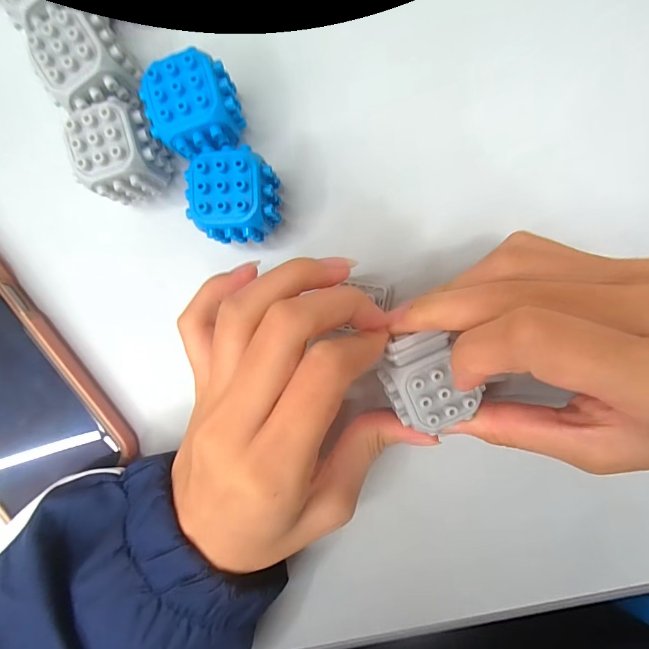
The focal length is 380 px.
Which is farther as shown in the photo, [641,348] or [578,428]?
[578,428]

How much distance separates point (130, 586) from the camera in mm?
153

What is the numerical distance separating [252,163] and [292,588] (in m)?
0.206

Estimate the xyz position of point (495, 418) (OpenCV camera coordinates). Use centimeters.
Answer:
(6.9, 3.8, 15.4)

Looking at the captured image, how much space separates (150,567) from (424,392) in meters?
0.131

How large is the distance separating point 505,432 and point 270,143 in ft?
0.549

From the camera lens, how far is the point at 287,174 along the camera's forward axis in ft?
0.609

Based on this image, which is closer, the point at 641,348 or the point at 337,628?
the point at 641,348

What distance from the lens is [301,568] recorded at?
0.647 ft

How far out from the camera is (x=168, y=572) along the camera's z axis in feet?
0.495

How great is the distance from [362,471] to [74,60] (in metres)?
0.208

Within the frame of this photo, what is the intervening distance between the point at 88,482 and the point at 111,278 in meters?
0.116

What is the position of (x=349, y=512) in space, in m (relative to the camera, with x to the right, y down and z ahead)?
(0.010, 0.078, 0.158)

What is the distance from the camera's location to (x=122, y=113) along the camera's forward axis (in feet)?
0.519

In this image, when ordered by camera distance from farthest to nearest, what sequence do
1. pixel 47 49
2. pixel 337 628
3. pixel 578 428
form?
pixel 337 628 > pixel 47 49 > pixel 578 428

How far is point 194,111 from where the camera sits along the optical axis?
0.509 ft

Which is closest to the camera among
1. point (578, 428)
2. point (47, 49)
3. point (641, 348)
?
point (641, 348)

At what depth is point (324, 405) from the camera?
12.2 cm

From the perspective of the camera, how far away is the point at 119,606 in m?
0.152

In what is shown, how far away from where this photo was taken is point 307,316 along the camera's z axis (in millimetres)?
125

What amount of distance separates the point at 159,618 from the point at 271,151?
207mm

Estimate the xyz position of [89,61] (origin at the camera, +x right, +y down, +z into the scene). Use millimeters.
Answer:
(-98, -109, 159)

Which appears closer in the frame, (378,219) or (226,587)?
(226,587)
